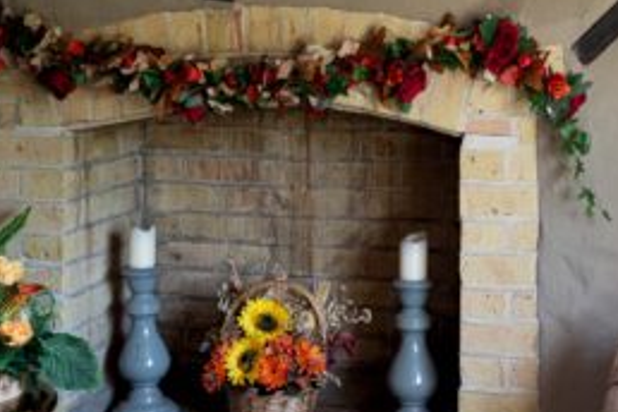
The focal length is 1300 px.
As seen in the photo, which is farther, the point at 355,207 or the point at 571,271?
the point at 355,207

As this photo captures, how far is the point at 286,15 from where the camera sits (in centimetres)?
327

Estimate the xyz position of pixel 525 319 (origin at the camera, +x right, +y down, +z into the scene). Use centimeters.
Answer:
(54, 28, 321)

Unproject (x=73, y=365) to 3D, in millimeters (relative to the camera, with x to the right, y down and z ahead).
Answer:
(-566, 382, 3239)

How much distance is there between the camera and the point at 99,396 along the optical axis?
3804 mm

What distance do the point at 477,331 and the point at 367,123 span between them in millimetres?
776

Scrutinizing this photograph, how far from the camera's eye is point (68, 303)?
3608mm

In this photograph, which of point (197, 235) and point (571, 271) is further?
point (197, 235)

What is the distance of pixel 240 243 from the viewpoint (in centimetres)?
390

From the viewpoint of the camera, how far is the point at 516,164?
10.3 ft

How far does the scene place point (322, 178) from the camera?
3.79m

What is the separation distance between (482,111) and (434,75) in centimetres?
15

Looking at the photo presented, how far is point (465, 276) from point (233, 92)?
2.43ft

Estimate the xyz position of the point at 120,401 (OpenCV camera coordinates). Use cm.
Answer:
(-53, 56, 383)

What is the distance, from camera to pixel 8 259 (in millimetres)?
3342

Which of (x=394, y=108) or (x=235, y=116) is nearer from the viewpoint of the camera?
(x=394, y=108)

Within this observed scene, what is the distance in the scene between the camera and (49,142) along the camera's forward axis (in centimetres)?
351

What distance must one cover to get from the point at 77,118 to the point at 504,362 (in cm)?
128

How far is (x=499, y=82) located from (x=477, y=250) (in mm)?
425

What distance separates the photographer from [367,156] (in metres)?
3.75

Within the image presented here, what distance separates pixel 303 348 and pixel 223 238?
2.01 feet
